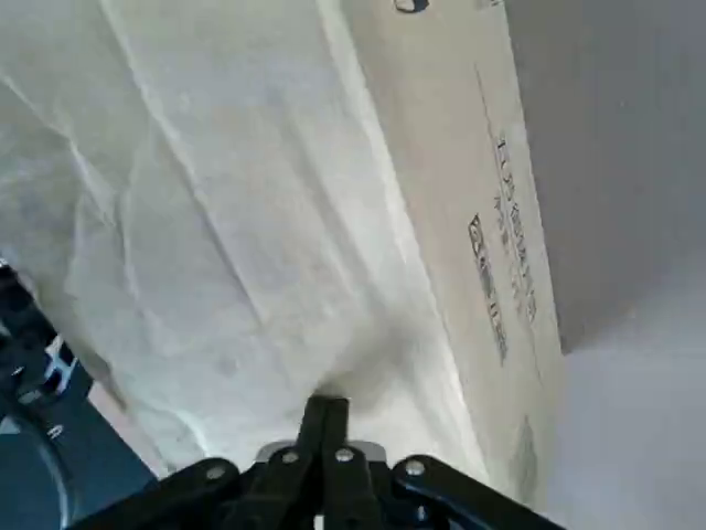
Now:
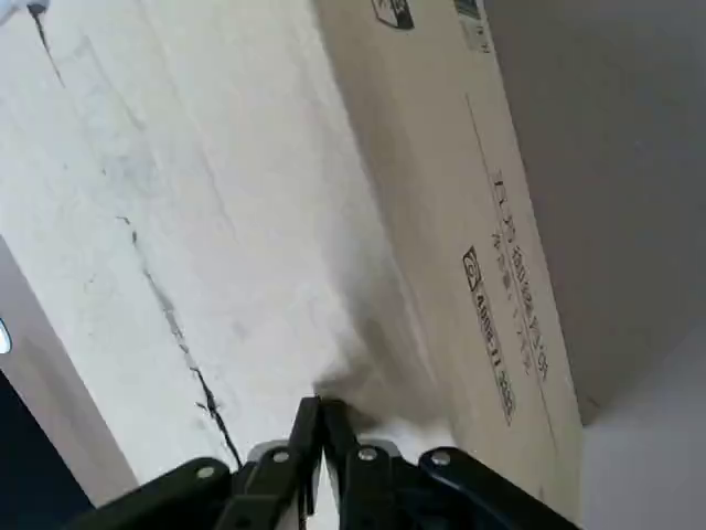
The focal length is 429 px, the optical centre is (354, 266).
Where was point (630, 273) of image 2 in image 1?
[616, 223]
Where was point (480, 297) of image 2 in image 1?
[482, 259]
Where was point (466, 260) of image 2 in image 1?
[471, 227]
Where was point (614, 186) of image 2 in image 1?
[611, 141]
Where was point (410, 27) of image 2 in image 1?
[425, 6]
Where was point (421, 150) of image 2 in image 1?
[437, 132]
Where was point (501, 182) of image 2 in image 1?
[503, 143]
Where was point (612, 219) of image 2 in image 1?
[605, 173]
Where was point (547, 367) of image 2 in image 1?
[536, 309]
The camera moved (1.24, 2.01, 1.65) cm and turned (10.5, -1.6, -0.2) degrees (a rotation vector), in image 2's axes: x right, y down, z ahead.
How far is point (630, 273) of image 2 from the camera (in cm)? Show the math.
In image 1: (616, 223)
Lens distortion: small
With the camera's turn undone = (616, 223) rotated by (-10.5, 1.6, 0.2) degrees = (632, 303)
Disparity in y = 303 - 273 = 30 px
Pixels from centre = 303 - 266 = 37 px
Depth = (focal length · move down - pixels from centre · move ahead) / disparity = (429 · 2.01 - 37 · 1.65) / 30 = (862.29 - 61.05) / 30 = 801.24 / 30 = 26.7 cm
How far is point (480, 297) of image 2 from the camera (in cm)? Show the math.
In image 1: (482, 259)
Lens distortion: small
With the camera's turn undone = (482, 259) rotated by (-10.5, 1.6, 0.2) degrees = (497, 339)
Disparity in y = 339 - 297 = 42 px
Pixels from centre = 339 - 266 = 73 px
Depth = (focal length · move down - pixels from centre · move ahead) / disparity = (429 · 2.01 - 73 · 1.65) / 42 = (862.29 - 120.45) / 42 = 741.84 / 42 = 17.7 cm
